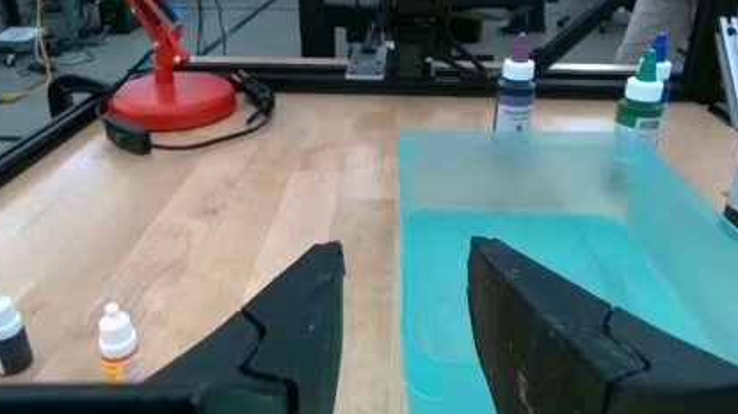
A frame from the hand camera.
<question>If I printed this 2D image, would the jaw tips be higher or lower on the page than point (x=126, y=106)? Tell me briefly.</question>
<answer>The jaw tips are lower in the 2D image.</answer>
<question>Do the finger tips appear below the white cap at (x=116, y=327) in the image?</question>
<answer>No.</answer>
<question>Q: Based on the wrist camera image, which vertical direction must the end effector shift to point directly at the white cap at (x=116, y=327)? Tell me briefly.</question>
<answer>Camera frame says down.</answer>
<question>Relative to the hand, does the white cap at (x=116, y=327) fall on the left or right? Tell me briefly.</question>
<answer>For the white cap at (x=116, y=327), it's left.</answer>
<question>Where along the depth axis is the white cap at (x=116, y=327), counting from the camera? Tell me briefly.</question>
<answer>I'd estimate 0.279 metres.</answer>
